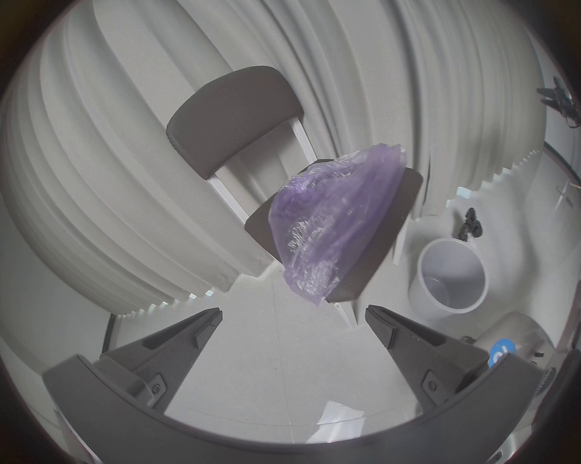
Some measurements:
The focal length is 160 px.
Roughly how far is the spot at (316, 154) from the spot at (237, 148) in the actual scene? 0.307 metres
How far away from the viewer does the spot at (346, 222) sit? 0.236 metres
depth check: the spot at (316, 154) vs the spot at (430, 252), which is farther the spot at (316, 154)
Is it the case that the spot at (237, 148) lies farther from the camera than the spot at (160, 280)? nope
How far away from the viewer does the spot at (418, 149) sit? 0.437 metres
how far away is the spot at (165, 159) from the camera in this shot 0.387 metres
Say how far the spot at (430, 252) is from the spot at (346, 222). 0.406 metres
